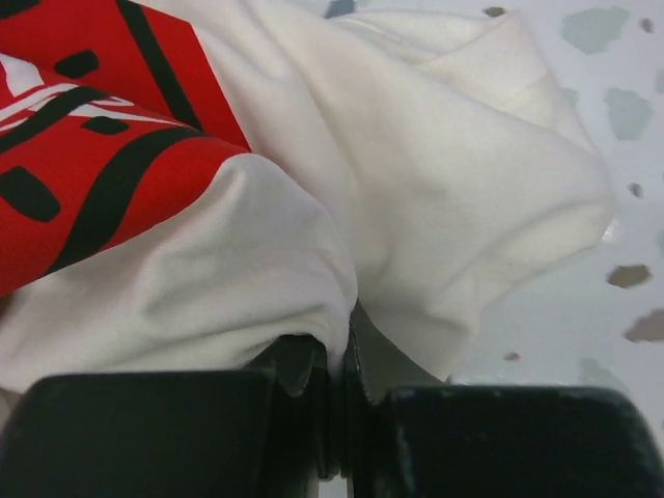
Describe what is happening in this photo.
A dark two-fingered gripper at the bottom of the view is pinching a piece of white fabric with a red and black printed design. The fabric is bunched up between the fingers. Behind it is a pale surface speckled with grey and brown patches.

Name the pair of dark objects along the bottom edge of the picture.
Gripper fingers

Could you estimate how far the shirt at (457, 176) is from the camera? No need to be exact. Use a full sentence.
Along the camera's viewing axis, the shirt at (457, 176) is 136 mm out.

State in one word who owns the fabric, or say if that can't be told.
Unknown

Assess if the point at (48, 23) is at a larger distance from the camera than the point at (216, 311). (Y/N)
Y

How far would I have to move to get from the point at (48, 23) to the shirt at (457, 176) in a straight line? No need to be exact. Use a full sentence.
Measured in 3D, the distance from the point at (48, 23) to the shirt at (457, 176) is 144 mm.

